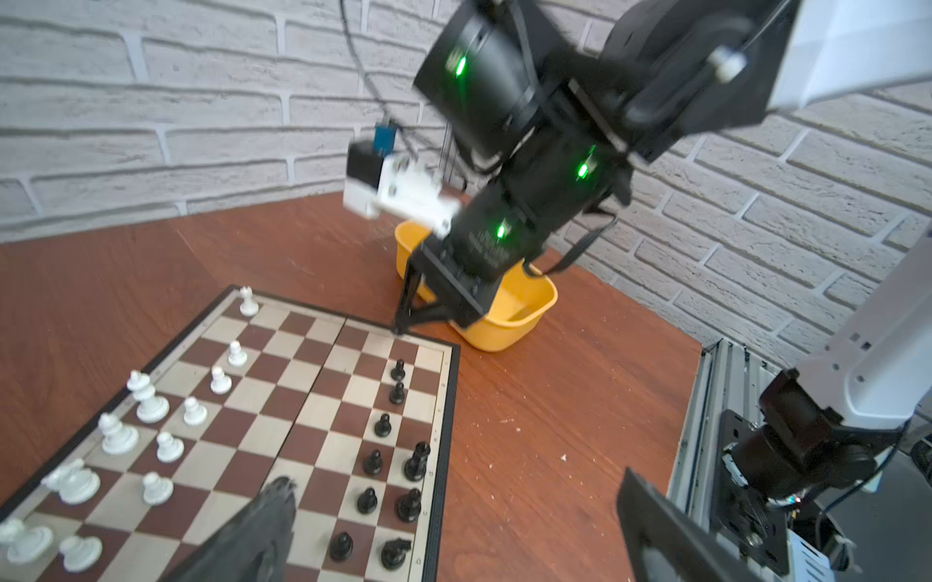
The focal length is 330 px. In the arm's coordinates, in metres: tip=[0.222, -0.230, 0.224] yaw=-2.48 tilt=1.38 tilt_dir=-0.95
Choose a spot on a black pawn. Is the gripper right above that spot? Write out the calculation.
Black pawn: at (367, 500)
Where the gripper would land: below the image
Offset right in the image ~ -0.029 m
Offset up in the image ~ 0.075 m
Image right, in the arm's axes = (cos(yaw), sin(yaw)) = (cos(-2.48), sin(-2.48)) = (-0.789, -0.614)
Image up, in the arm's axes = (-sin(yaw), cos(yaw)) = (0.614, -0.789)
Move = offset right * image right + offset up * image up = -0.029 * (-0.789, -0.614) + 0.075 * (0.614, -0.789) = (0.069, -0.041) m
Target = tip + move = (0.222, -0.230) + (0.069, -0.041) = (0.291, -0.271) m
Distance to move = sqrt(0.069**2 + (-0.041)**2) = 0.080 m
Lined up (within 0.02 m)? 0.080 >= 0.02, so no
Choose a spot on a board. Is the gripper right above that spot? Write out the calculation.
Board: at (302, 407)
Where the gripper would land: below the image
Offset right in the image ~ -0.106 m
Offset up in the image ~ 0.149 m
Image right, in the arm's axes = (cos(yaw), sin(yaw)) = (cos(-2.48), sin(-2.48)) = (-0.789, -0.614)
Image up, in the arm's axes = (-sin(yaw), cos(yaw)) = (0.614, -0.789)
Move = offset right * image right + offset up * image up = -0.106 * (-0.789, -0.614) + 0.149 * (0.614, -0.789) = (0.175, -0.052) m
Target = tip + move = (0.222, -0.230) + (0.175, -0.052) = (0.397, -0.282) m
Distance to move = sqrt(0.175**2 + (-0.052)**2) = 0.183 m
Lined up (within 0.02 m)? 0.183 >= 0.02, so no
